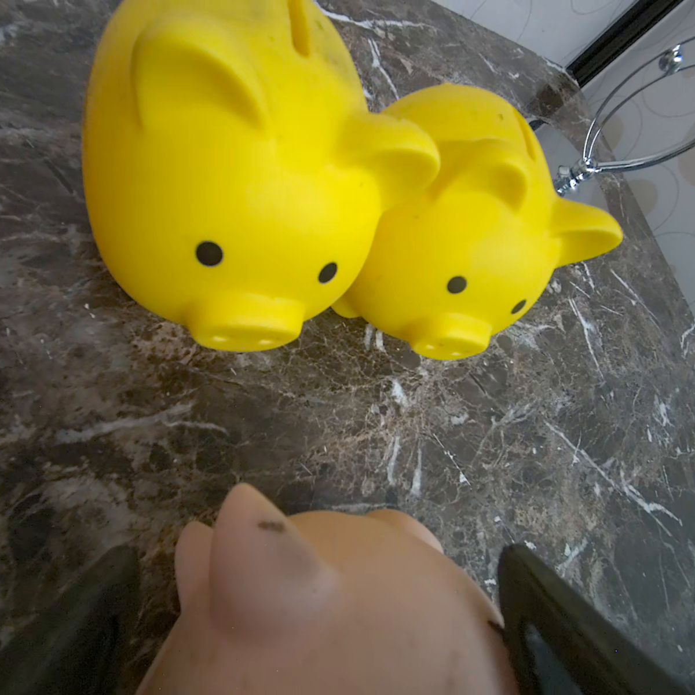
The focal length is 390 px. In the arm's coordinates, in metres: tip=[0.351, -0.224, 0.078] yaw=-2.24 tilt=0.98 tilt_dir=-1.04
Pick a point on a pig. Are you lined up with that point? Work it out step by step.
Pig: pixel (248, 172)
Going straight down, the gripper lands at: (230, 553)
Offset right in the image ~ -0.031 m (measured in the arm's xy plane; from this camera angle, the point appears right of the landing spot)
Offset up in the image ~ 0.084 m
Image right, in the arm's axes = (cos(yaw), sin(yaw)) = (cos(-2.24), sin(-2.24)) = (-0.620, -0.784)
Image up, in the arm's axes = (-sin(yaw), cos(yaw)) = (0.784, -0.620)
Move = offset right * image right + offset up * image up = -0.031 * (-0.620, -0.784) + 0.084 * (0.784, -0.620) = (0.085, -0.028) m
Target = tip + move = (0.351, -0.224) + (0.085, -0.028) = (0.436, -0.252) m
Length of the move = sqrt(0.085**2 + (-0.028)**2) = 0.089 m
Lined up (within 0.02 m)? 0.089 >= 0.02, so no
